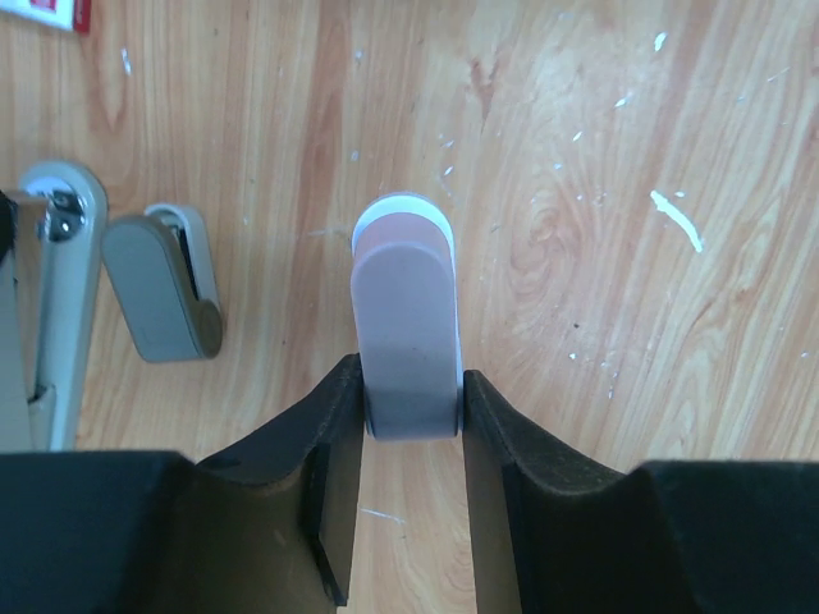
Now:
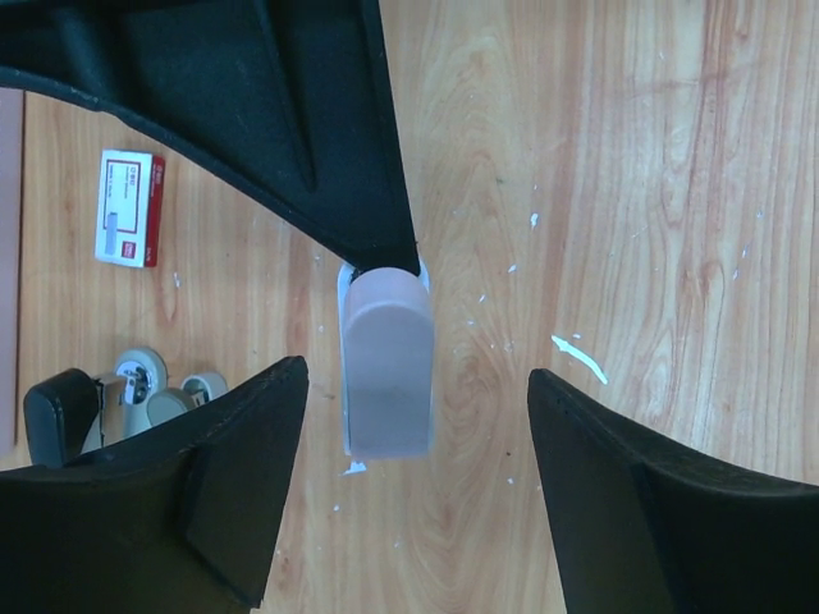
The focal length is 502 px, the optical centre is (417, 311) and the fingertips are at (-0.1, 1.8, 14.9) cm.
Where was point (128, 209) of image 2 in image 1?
out of view
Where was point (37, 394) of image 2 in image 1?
out of view
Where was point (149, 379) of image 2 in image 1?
[82, 207]
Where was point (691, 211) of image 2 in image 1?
out of view
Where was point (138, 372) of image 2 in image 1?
[61, 197]
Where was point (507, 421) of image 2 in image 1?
[582, 288]
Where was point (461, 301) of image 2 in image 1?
[550, 137]
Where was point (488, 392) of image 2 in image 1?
[564, 252]
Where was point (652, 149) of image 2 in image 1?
out of view
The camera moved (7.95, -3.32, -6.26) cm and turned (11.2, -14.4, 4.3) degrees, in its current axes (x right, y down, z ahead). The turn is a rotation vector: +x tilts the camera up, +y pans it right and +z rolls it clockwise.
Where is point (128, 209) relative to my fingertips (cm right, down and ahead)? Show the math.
In image 1: out of view, so can't triangulate
Depth ~ 30.2 cm
Right of the camera ~ -17.6 cm
Down from the camera ~ -6.2 cm
Offset = (right, down, depth) - fingertips = (-17.6, -6.2, 30.2) - (-0.1, 1.8, 14.9) = (-17.5, -8.0, 15.3) cm
Is that point where the fingertips would close? no
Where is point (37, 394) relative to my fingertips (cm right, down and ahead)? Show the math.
In image 1: out of view, so can't triangulate
Depth ~ 25.7 cm
Right of the camera ~ -19.8 cm
Down from the camera ~ 4.3 cm
Offset = (right, down, depth) - fingertips = (-19.8, 4.3, 25.7) - (-0.1, 1.8, 14.9) = (-19.7, 2.5, 10.8) cm
Is that point where the fingertips would close? no
